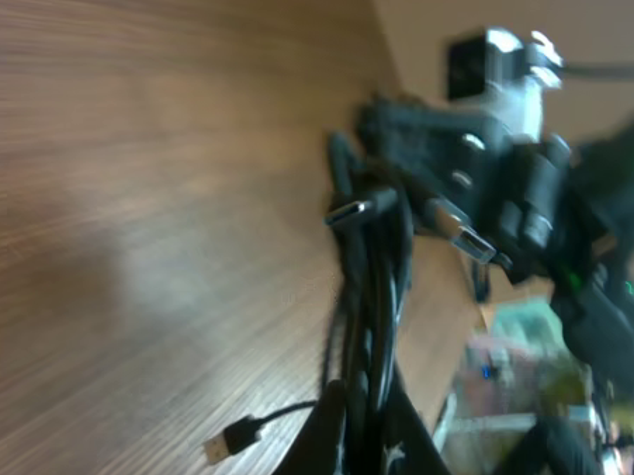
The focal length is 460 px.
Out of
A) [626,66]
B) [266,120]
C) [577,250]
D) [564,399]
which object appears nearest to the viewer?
[577,250]

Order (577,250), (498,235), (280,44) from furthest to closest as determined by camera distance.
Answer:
(280,44) > (577,250) > (498,235)

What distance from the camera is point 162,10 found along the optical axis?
1.283ft

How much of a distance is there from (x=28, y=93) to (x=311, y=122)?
30.0 cm

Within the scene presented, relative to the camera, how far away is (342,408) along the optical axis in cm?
7.9

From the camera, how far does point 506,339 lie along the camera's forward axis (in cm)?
252.4

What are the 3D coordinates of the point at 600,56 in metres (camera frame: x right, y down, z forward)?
(0.440, -0.281, 0.661)

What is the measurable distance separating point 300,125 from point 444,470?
0.485 metres

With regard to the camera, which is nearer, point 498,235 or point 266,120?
point 498,235

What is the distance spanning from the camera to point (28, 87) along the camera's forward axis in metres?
0.291

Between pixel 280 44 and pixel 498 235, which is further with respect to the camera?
pixel 280 44

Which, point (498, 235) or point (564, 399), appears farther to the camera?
point (564, 399)

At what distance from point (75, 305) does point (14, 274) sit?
0.035 m

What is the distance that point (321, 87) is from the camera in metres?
0.574

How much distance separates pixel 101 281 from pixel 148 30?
205 mm

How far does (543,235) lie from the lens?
0.754 ft

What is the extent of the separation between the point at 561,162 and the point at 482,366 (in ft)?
8.538

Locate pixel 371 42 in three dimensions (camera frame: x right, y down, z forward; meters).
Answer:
(0.091, -0.318, 0.741)

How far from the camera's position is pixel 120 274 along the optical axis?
0.308 m

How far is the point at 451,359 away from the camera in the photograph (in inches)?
28.18

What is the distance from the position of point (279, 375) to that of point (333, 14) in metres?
0.509

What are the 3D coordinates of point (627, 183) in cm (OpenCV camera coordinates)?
(18.5, -3.2, 25.2)

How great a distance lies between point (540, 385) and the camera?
237.4 cm
